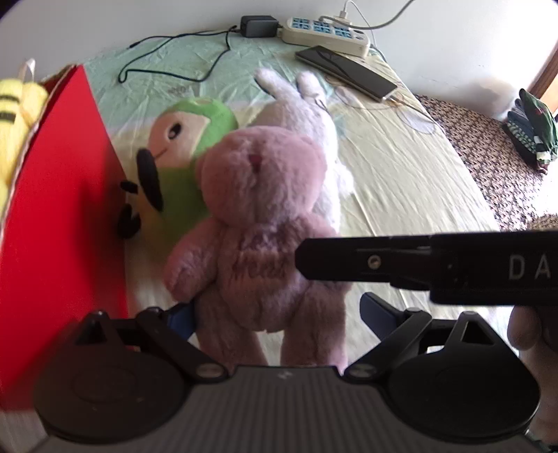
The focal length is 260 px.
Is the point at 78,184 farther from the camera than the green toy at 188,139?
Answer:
no
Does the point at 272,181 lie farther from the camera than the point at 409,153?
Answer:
no
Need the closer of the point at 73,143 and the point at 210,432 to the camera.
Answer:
the point at 210,432
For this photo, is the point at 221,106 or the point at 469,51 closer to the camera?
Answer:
the point at 221,106
